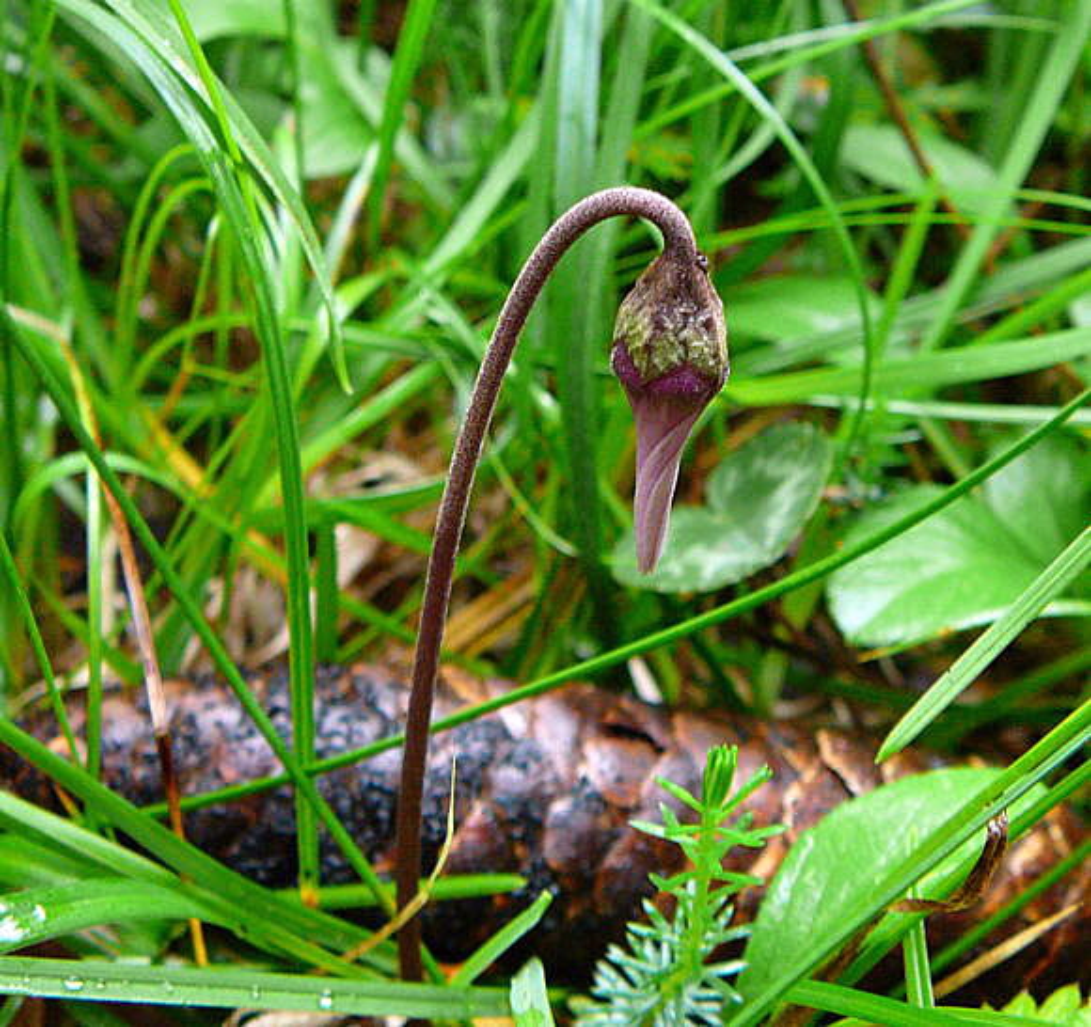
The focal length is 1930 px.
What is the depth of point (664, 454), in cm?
20.7
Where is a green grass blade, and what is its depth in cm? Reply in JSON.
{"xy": [687, 623], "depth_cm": 23.2}
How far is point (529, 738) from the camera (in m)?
0.272
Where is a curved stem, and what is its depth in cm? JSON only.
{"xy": [463, 486], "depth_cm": 20.8}
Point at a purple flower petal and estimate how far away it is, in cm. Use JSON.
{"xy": [659, 444], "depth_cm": 20.5}
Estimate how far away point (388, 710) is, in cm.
27.6
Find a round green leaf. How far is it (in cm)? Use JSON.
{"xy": [853, 864], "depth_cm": 23.6}
